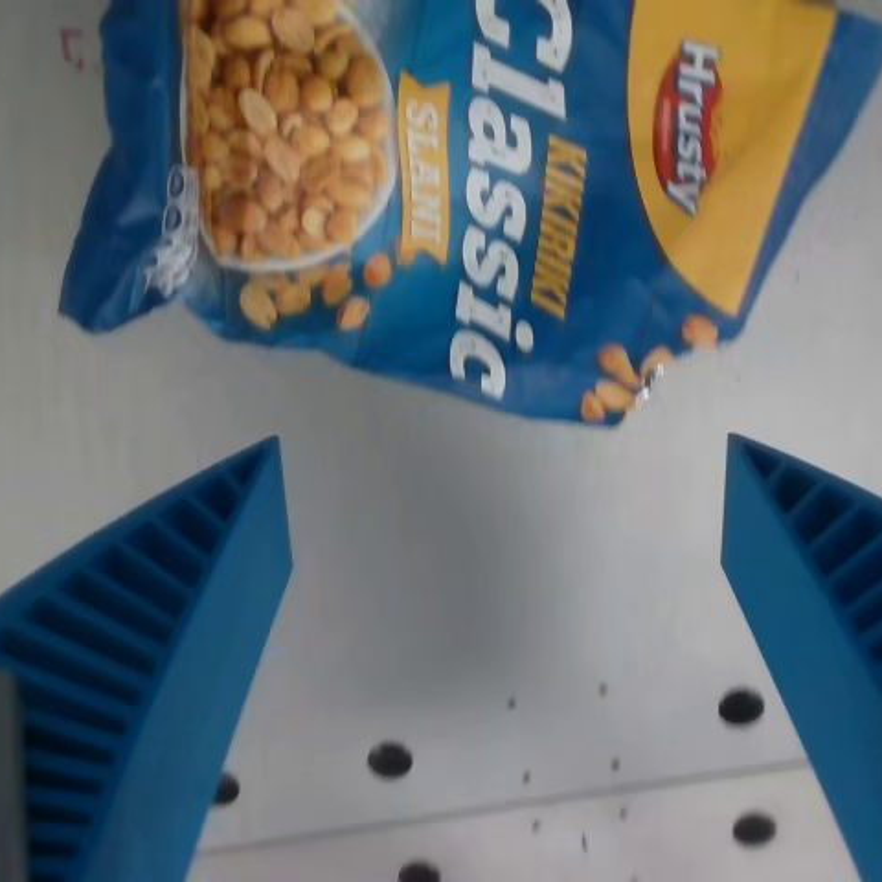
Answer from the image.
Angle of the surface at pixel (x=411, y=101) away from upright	83°
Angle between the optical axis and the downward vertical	23°
